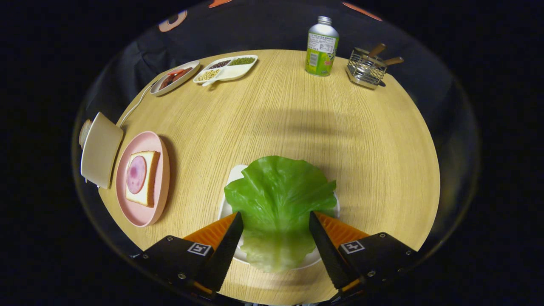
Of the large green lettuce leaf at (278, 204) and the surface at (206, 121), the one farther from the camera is the surface at (206, 121).
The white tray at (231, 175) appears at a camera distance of 7.4 inches.
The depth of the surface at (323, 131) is 8.2 inches.
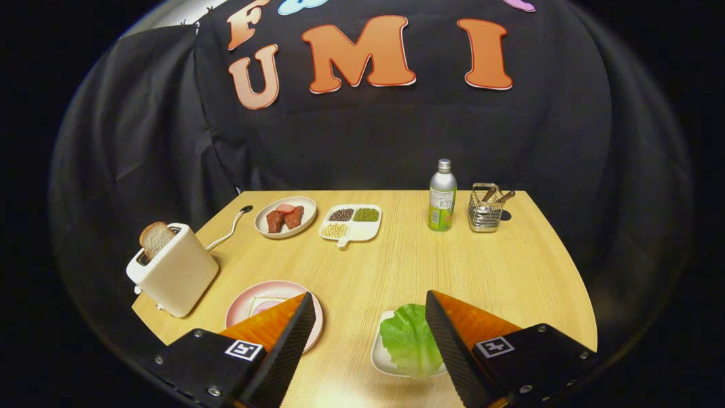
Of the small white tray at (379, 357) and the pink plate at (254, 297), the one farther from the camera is the pink plate.
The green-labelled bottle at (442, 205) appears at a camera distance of 19.3 inches.
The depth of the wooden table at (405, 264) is 18.4 inches.
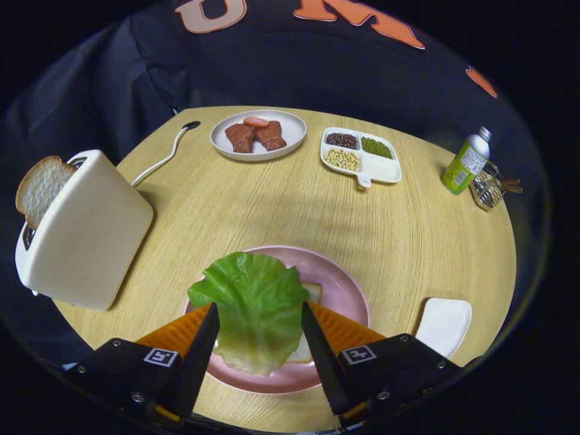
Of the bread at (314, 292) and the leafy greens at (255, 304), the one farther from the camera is the bread.
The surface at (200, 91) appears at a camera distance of 25.8 inches.
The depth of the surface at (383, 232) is 11.1 inches.
